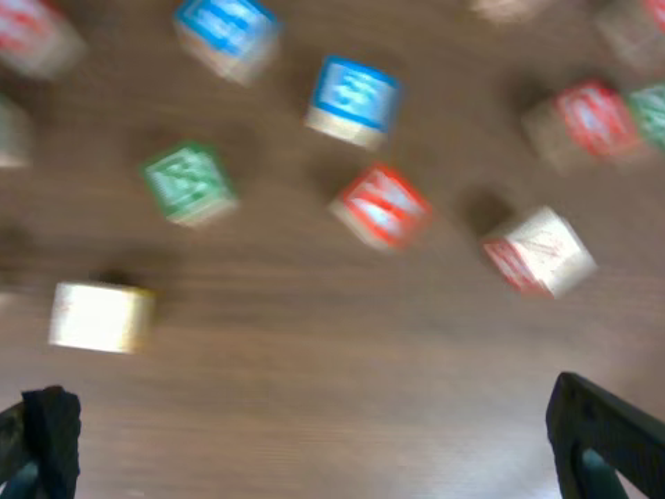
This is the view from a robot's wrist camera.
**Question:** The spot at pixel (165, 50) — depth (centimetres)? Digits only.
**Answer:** 25.0

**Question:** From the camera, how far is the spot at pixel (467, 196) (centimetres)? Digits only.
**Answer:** 27.1

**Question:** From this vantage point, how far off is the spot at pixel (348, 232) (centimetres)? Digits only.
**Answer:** 25.9

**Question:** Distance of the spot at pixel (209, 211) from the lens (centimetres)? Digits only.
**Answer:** 23.2

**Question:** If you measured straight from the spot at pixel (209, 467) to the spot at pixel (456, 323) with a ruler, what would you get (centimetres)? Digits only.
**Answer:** 15.8

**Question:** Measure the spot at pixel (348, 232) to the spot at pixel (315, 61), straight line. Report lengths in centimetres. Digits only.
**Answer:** 10.2

